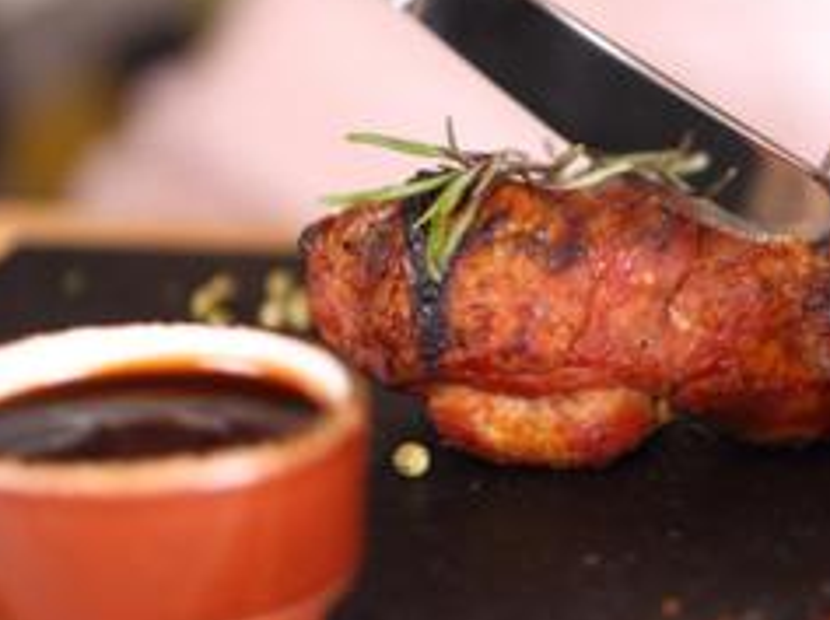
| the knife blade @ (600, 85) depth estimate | 66.9 cm |
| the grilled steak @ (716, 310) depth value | 66.5 cm |
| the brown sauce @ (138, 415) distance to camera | 60.5 cm |
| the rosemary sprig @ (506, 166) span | 7.4 cm |
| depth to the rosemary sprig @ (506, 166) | 67.7 cm |
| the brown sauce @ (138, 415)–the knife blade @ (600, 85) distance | 11.7 cm |
